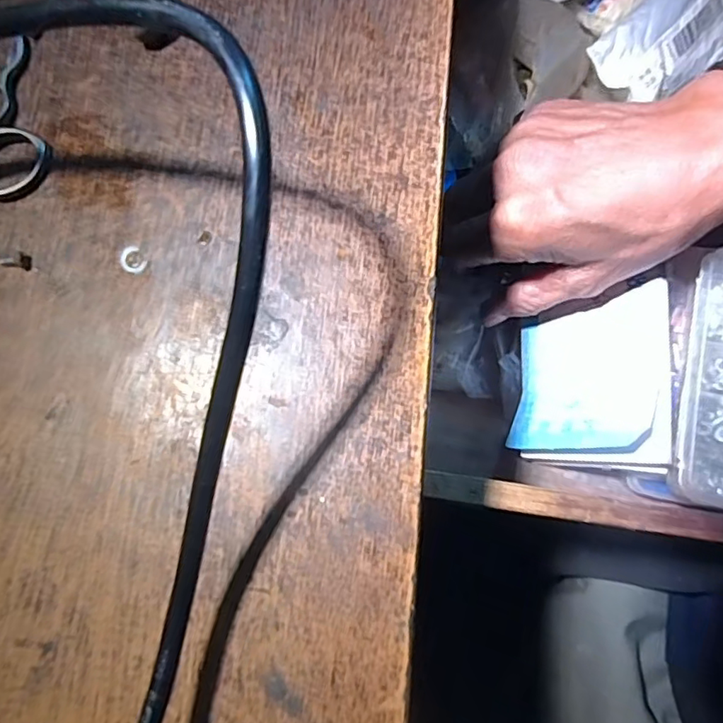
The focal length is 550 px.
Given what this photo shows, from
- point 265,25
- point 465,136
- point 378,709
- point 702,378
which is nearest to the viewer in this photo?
point 378,709

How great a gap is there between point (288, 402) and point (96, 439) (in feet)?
0.199

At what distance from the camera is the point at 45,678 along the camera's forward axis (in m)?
0.152

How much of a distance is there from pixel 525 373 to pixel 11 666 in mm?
265

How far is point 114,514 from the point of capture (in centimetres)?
16.2

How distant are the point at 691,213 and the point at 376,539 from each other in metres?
0.189

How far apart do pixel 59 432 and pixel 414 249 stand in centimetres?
12.6

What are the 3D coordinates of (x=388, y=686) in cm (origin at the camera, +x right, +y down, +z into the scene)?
(0.7, 9.0, 15.1)

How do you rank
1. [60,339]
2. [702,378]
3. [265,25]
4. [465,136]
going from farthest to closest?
[465,136]
[702,378]
[265,25]
[60,339]

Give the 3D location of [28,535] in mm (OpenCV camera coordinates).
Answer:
(-100, 52, 161)

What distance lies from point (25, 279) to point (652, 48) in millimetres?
311

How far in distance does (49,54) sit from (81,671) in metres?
0.207

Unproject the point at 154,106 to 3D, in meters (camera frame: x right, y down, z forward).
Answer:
(-0.073, -0.089, 0.190)

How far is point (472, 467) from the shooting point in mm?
313

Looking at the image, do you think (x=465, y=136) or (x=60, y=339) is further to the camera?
(x=465, y=136)

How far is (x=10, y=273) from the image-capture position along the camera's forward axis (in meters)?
0.179

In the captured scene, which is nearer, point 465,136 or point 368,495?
point 368,495

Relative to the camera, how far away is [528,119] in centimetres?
25.6

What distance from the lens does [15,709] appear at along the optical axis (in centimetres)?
15.0

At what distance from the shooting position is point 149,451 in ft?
0.545

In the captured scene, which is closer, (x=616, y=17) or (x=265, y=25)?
(x=265, y=25)

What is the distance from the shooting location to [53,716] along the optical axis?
14.9cm

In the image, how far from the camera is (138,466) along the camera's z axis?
165 millimetres
